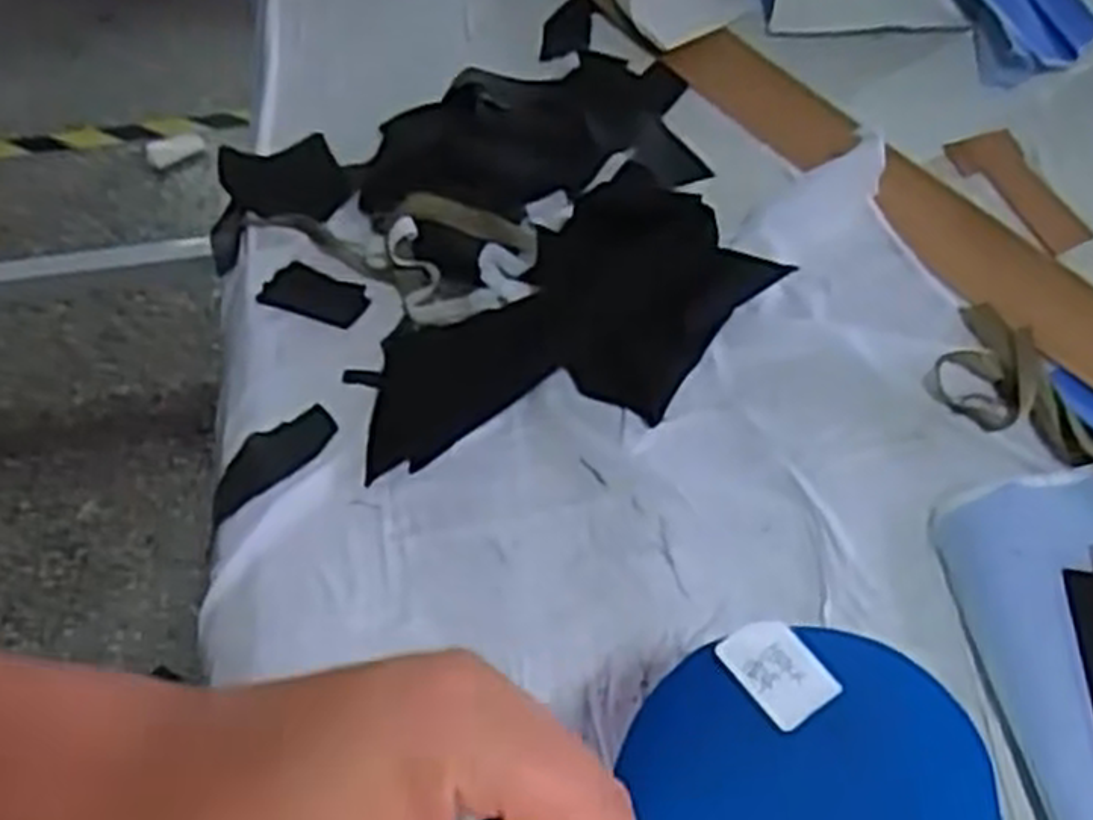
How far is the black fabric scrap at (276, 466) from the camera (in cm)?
58.3
